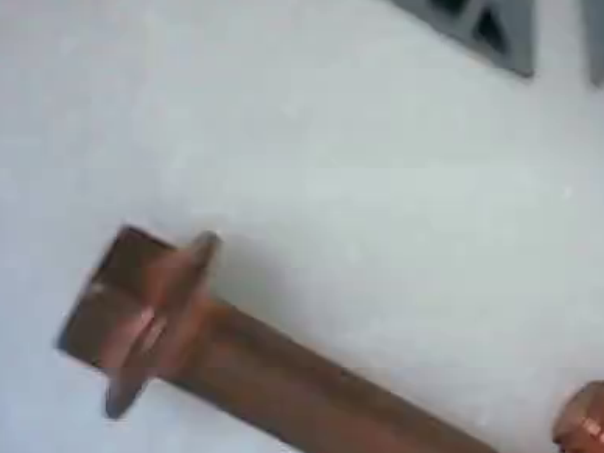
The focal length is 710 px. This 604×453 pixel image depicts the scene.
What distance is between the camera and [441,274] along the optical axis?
166mm

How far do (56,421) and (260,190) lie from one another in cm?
6.9

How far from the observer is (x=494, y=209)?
168mm

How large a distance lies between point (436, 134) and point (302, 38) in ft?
0.135

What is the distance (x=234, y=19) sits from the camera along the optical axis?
17.6 cm

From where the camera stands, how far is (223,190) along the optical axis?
170mm

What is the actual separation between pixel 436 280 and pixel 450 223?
1.4 cm

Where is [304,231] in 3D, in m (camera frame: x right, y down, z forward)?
(0.001, 0.001, 0.168)

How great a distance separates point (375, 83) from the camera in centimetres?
17.3

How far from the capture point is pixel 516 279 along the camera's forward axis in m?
0.166

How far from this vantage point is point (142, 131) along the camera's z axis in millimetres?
172

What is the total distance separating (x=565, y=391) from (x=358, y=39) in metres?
0.097

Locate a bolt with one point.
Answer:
(296, 396)

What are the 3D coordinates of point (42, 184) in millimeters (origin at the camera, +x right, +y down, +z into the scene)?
(-61, -10, 170)

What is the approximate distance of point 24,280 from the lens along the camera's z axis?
16.7 centimetres
